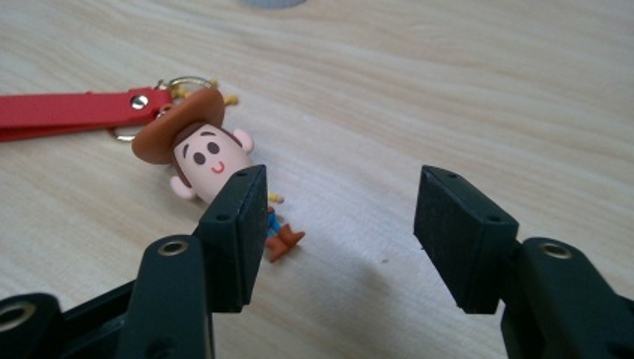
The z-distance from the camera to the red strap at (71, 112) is 14.2 centimetres.
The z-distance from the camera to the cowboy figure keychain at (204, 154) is 11.6 centimetres.
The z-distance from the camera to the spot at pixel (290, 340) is 10.9 centimetres.
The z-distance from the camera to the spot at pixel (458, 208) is 7.8 centimetres.
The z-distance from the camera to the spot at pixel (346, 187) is 14.2 centimetres.
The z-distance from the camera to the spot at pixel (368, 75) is 18.1 centimetres.
